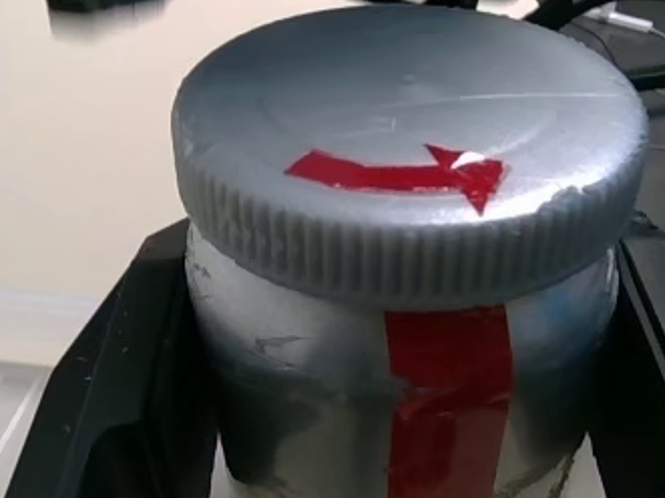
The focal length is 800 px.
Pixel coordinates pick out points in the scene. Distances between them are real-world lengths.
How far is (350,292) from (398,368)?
1.1 cm

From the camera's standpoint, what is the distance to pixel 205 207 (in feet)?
0.275

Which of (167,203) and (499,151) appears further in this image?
(167,203)

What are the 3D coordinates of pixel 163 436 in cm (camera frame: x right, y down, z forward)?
(-1.8, 2.0, 8.6)

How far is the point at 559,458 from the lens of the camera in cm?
9.9

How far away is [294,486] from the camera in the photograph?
0.319ft

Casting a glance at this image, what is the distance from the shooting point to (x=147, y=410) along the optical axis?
0.084m

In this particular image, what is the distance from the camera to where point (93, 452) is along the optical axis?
0.260 ft

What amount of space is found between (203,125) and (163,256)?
0.084 ft

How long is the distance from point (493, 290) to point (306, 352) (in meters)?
0.021

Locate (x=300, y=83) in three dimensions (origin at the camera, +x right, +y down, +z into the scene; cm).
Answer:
(-0.4, -2.0, 9.4)

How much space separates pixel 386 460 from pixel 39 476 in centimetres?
3.6

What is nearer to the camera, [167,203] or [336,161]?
[336,161]

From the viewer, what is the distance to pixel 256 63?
0.323 feet

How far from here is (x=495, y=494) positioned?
0.308 ft

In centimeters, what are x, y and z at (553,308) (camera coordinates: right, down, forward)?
(2.4, 0.6, 8.5)

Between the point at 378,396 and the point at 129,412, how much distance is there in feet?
0.085

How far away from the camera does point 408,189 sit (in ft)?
0.254

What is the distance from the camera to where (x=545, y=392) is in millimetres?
89

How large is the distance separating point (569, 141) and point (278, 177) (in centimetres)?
3.2

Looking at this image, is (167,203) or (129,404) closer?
(129,404)
